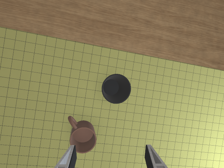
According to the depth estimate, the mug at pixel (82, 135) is 520 mm from the camera.
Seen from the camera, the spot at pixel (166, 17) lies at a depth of 1278 mm.
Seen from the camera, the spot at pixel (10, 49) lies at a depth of 478 mm.
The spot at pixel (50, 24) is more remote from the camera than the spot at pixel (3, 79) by 646 mm.
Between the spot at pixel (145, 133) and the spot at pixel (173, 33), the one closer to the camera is the spot at pixel (145, 133).
